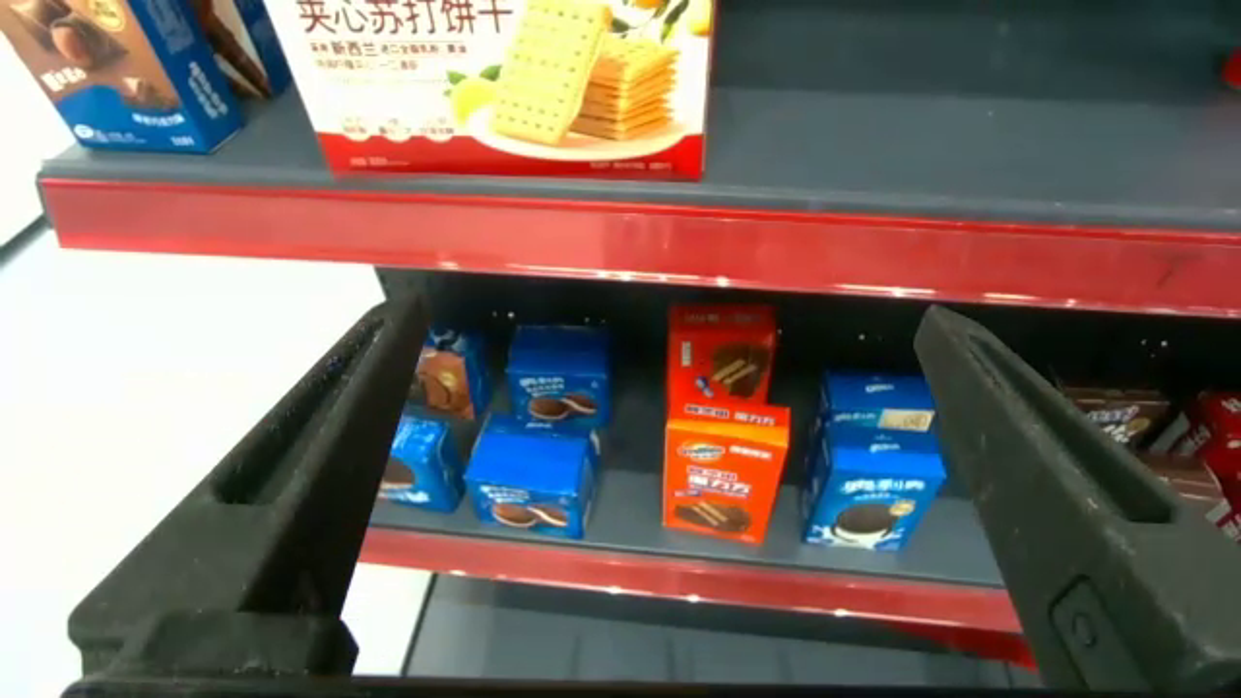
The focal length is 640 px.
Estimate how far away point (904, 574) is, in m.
0.653
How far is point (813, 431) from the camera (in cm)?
70.1
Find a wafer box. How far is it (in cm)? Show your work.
Position in the image: (545, 88)
Edges: (299, 90), (706, 90)
Size in pixels = 706 - 299 = 407 px
Real size ≈ 20.3 cm
Distance from the camera = focal length · real size / size in pixels = 640 · 20.3 / 407 = 31.9 cm
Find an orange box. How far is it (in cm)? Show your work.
Position in the image: (726, 439)
Edges: (665, 458), (780, 477)
Size in pixels = √((780 - 665)² + (477 - 458)²) = 117 px
Real size ≈ 11.4 cm
Distance from the camera = focal length · real size / size in pixels = 640 · 11.4 / 117 = 62.4 cm
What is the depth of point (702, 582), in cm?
68.1
